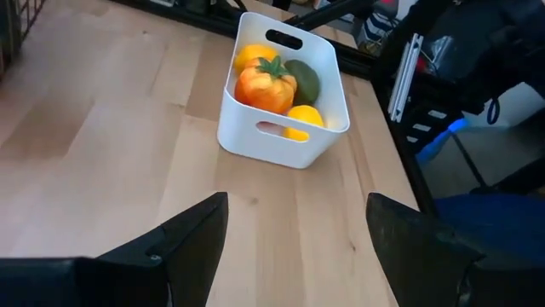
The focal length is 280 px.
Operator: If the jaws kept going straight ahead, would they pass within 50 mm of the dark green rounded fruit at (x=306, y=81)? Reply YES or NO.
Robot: YES
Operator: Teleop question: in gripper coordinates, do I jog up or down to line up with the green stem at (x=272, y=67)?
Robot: up
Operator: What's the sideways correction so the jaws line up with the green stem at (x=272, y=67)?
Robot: 1.4 cm left
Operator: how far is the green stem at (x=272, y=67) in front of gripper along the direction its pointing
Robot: 26.1 cm
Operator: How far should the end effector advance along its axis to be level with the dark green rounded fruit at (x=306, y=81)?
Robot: 29.9 cm
